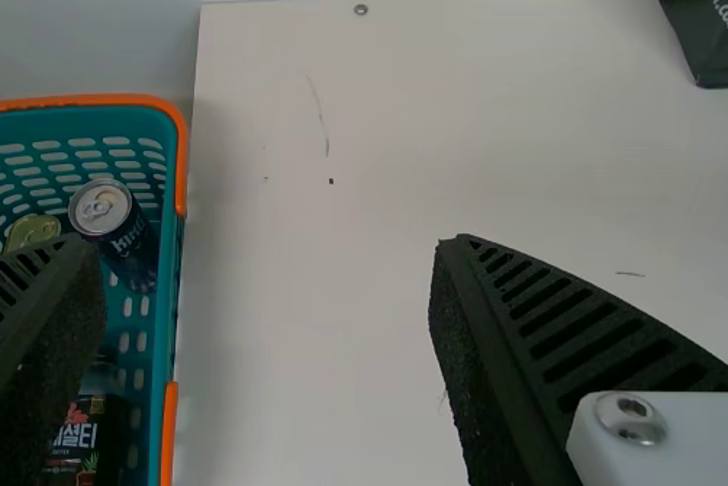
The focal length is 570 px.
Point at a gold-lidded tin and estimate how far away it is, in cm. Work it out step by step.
Pixel: (31, 229)
Endpoints: (8, 237), (59, 220)
Apparent size = √((59 − 8)² + (237 − 220)²) = 54 px
True size ≈ 5.6 cm
Depth = focal length × true size / apparent size = 570 × 5.6 / 54 = 59.1 cm
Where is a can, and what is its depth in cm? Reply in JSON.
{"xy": [105, 213], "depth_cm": 48.1}
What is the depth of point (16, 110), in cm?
50.4
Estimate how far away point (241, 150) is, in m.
0.522
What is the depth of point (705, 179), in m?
0.494
